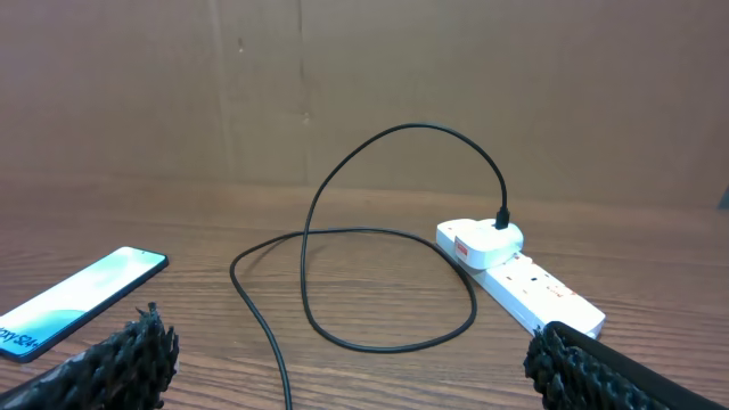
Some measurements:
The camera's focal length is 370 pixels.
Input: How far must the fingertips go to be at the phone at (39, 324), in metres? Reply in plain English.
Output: The gap from the gripper tips to the phone at (39, 324) is around 0.389 m.
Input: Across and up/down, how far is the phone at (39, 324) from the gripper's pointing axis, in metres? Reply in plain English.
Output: The in-plane displacement from the gripper axis to the phone at (39, 324) amounts to 0.297 m left and 0.169 m down.
